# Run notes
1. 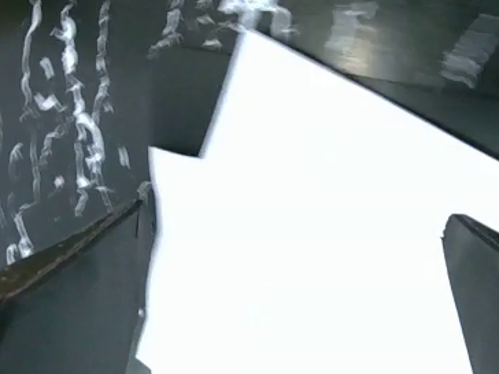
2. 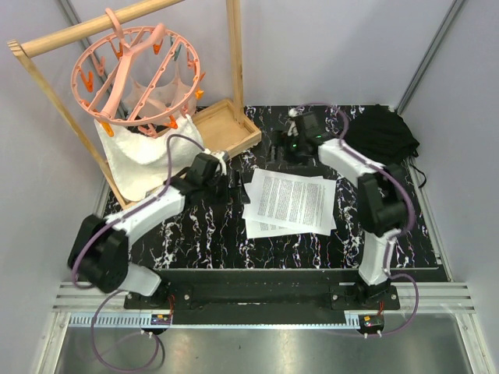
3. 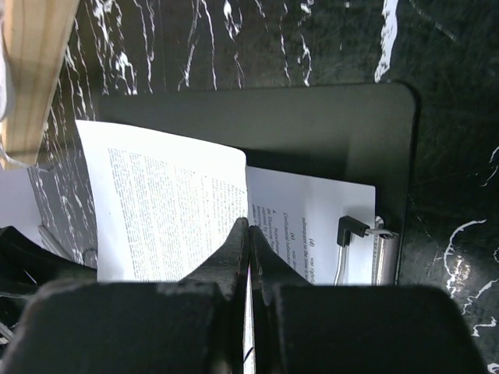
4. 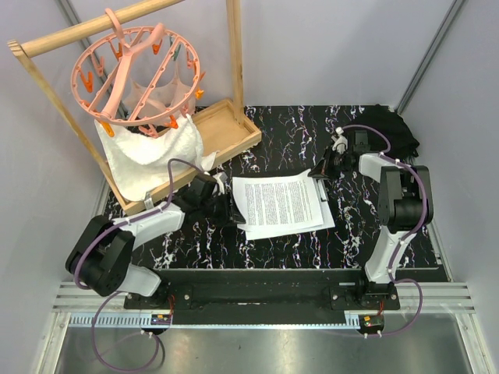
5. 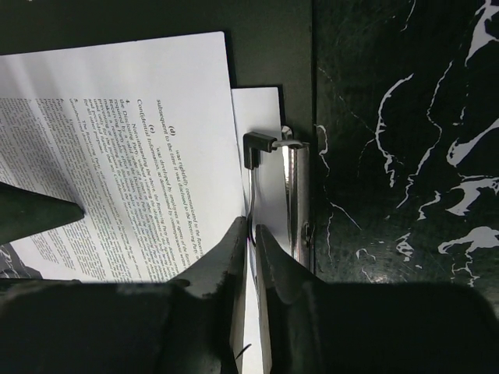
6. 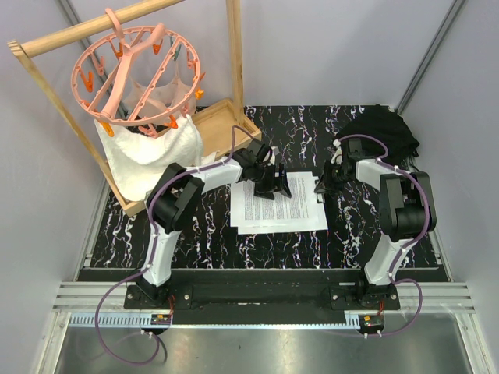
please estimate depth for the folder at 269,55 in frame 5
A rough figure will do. About 0.11 m
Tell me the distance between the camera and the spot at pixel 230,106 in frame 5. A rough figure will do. About 0.13 m
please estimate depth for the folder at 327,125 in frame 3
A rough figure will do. About 0.15 m
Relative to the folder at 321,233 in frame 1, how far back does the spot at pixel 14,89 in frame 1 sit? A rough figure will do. About 0.09 m
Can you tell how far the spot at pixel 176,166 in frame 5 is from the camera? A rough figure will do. About 0.16 m
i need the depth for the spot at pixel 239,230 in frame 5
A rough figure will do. About 0.13 m
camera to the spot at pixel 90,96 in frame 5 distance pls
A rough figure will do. About 0.17 m
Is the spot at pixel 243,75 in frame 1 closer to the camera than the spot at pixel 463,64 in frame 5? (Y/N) N
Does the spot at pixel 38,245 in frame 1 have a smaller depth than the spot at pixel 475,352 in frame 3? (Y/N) N
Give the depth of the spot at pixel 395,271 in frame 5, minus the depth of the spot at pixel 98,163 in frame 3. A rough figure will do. -0.21 m
